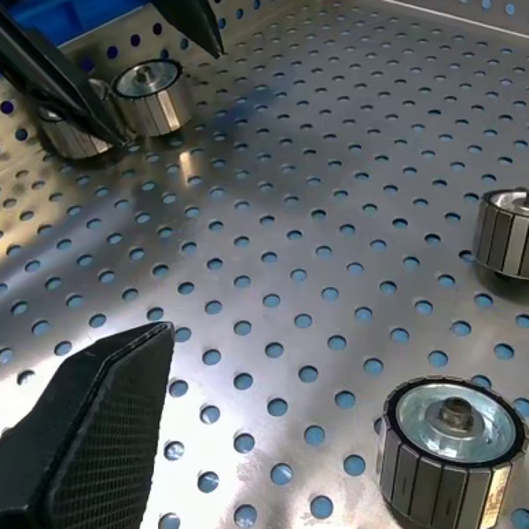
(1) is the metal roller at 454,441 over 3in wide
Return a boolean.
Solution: False
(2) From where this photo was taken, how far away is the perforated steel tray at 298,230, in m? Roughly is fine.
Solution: Close to 0.22m.
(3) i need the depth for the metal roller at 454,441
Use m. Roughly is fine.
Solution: 0.13m, roughly.
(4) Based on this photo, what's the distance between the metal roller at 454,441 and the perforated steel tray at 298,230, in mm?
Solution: Around 115mm.
